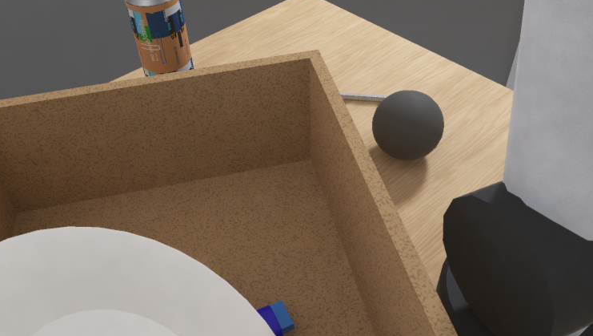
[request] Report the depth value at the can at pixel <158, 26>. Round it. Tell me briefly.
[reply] 20 inches, roughly.
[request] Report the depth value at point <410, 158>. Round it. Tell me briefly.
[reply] 20 inches, roughly.
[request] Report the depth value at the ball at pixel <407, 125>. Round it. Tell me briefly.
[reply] 19 inches, roughly.
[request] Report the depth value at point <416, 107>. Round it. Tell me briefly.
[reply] 19 inches, roughly.
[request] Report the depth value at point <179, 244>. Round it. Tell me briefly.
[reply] 18 inches, roughly.
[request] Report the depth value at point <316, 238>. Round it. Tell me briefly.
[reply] 18 inches, roughly.
